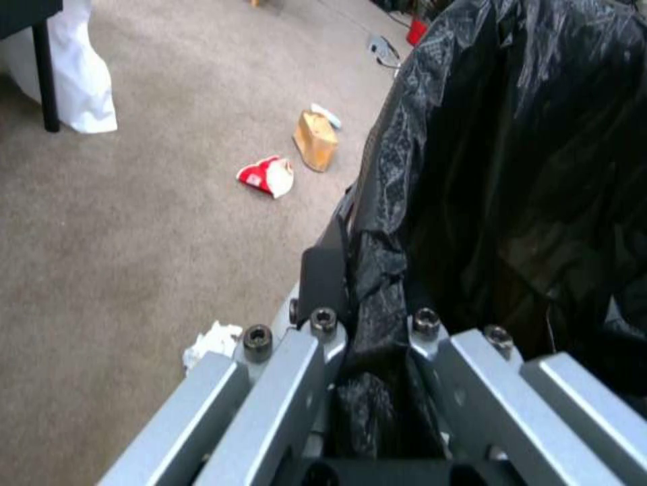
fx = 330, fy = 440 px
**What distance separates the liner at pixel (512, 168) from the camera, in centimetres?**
17.3 centimetres

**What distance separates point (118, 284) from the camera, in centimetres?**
57.8 centimetres

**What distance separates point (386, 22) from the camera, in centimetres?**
311.9 centimetres

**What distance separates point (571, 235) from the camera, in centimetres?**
19.4 centimetres

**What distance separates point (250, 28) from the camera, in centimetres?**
158.9 centimetres

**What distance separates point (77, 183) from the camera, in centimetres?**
67.0 centimetres

